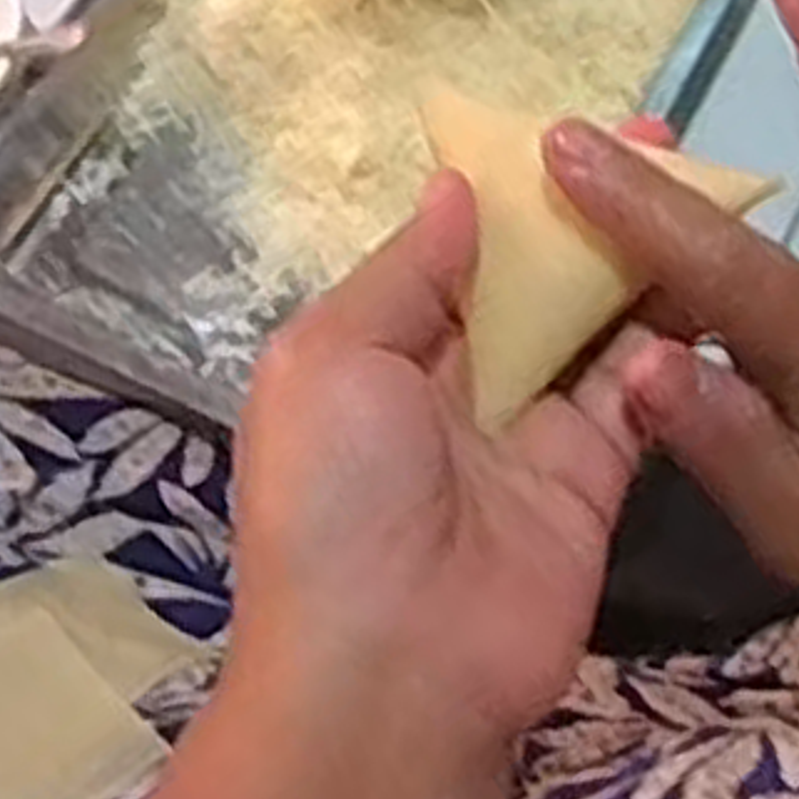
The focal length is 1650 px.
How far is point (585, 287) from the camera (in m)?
0.343
